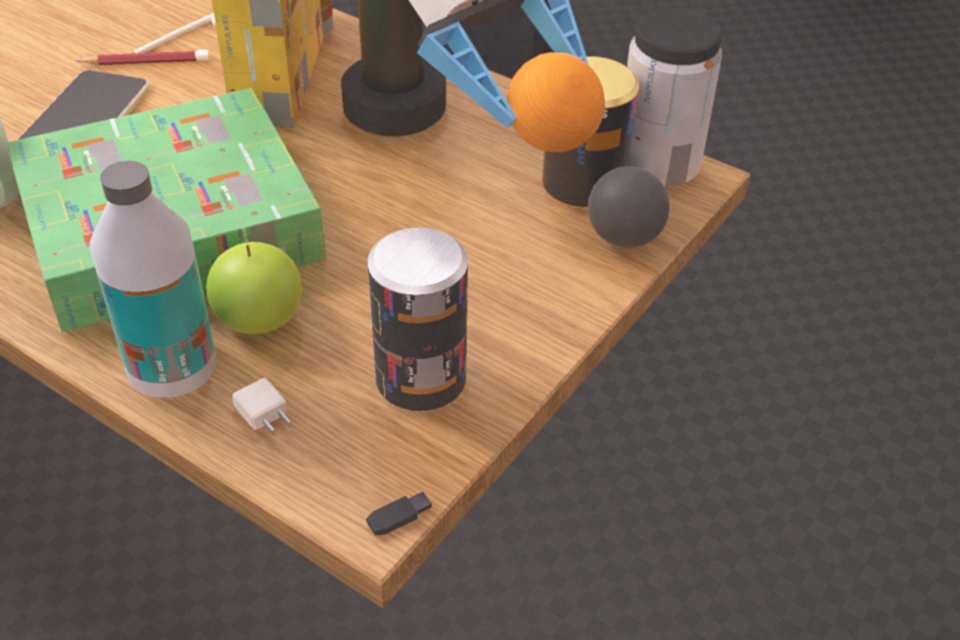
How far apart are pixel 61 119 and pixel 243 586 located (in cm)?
86.8

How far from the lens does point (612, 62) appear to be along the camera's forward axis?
36.94 inches

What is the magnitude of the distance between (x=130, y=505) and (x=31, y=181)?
3.257ft

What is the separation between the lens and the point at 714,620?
165.6cm

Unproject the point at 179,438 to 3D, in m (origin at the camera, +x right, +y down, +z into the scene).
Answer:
(-0.209, 0.082, 0.783)

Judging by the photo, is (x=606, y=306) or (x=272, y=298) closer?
(x=272, y=298)

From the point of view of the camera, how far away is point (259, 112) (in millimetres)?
975

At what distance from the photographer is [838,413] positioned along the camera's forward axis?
6.401 feet

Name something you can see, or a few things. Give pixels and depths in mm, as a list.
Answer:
- plug [261,405]: 785 mm
- pencil [148,58]: 1122 mm

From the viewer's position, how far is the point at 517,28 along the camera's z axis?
242.8cm

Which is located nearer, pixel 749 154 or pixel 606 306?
pixel 606 306

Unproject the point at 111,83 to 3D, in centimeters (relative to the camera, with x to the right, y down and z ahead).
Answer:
(-35.5, -22.8, 108.6)

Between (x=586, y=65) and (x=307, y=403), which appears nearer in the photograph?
(x=586, y=65)

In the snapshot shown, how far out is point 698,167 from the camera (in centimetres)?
99.8

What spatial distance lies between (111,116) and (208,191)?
0.709 ft

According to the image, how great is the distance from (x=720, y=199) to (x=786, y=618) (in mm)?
900

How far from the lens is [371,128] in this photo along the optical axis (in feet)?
3.410

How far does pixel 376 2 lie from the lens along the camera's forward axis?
3.186 ft
